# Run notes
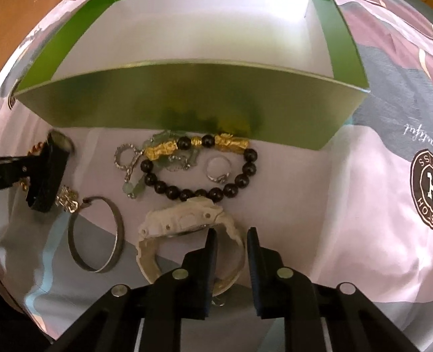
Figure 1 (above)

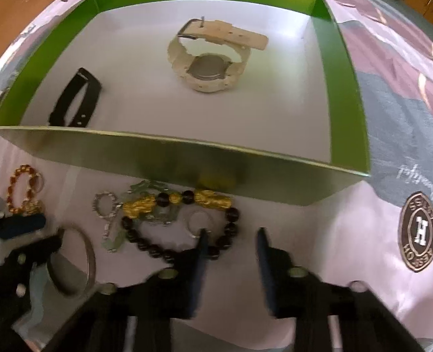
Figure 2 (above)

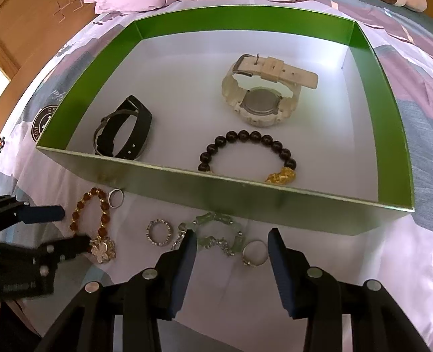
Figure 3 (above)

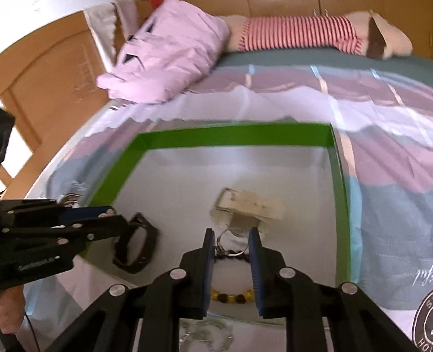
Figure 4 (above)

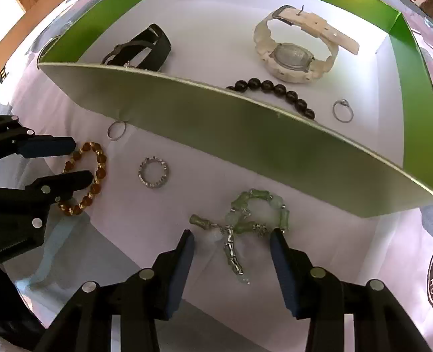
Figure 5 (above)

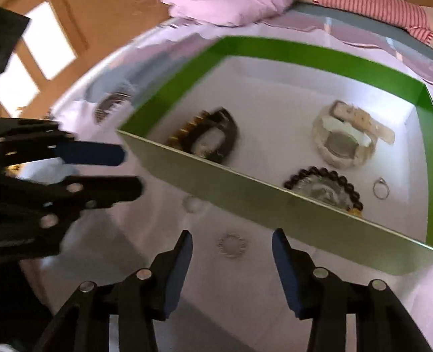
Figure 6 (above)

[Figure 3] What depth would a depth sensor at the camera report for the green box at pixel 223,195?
approx. 10.3 centimeters

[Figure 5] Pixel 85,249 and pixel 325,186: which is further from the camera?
pixel 85,249

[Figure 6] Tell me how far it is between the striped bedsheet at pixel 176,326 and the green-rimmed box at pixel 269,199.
approx. 12.4 centimeters

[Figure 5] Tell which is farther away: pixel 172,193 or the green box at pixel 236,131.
pixel 172,193

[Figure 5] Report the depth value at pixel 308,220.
approx. 11.6 centimeters

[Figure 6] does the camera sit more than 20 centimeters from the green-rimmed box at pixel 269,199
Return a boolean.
false

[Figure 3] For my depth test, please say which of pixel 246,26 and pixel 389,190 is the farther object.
pixel 246,26

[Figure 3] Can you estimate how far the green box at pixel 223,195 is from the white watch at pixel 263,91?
approx. 11.3 centimeters

